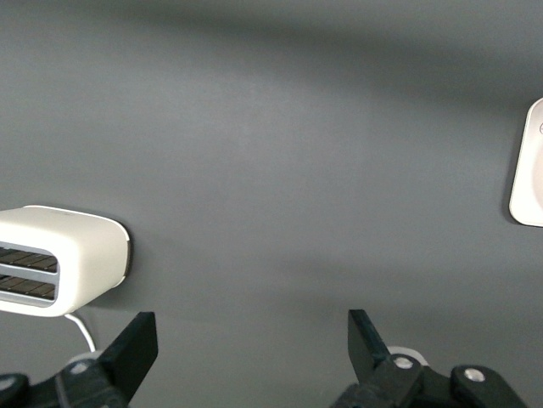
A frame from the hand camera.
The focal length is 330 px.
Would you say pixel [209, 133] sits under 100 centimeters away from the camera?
yep
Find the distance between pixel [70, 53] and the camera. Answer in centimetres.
59.6
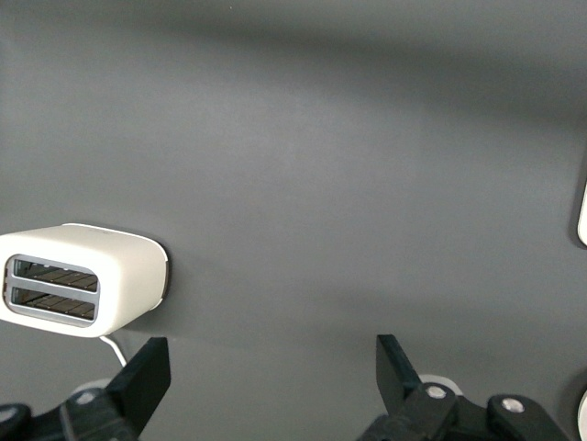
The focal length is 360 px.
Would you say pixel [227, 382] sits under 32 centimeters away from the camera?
nope
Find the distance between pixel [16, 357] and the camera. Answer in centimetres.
70.4
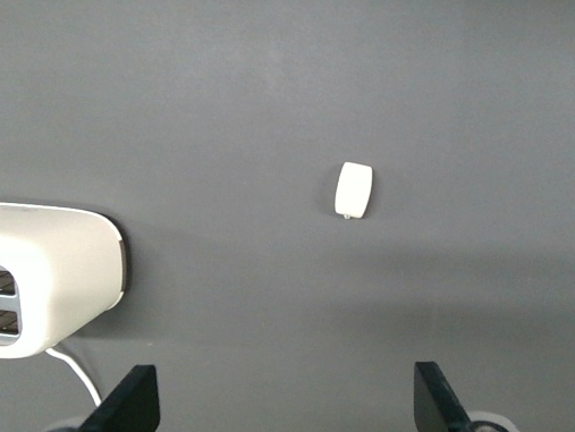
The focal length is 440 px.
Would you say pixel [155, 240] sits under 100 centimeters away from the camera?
yep
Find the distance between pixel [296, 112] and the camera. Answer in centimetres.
53.0
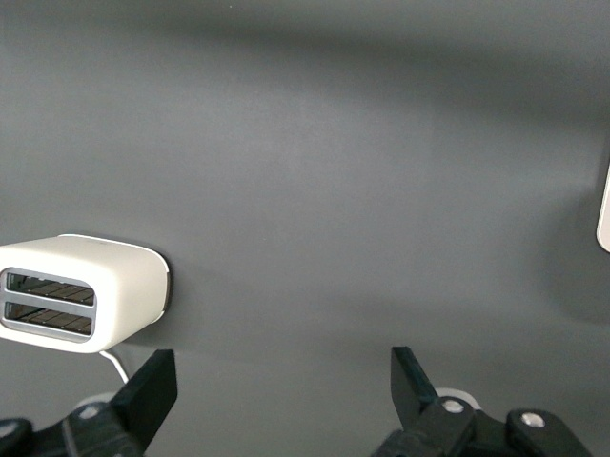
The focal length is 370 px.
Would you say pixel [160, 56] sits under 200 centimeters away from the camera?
yep
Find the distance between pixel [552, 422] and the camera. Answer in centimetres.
9.6
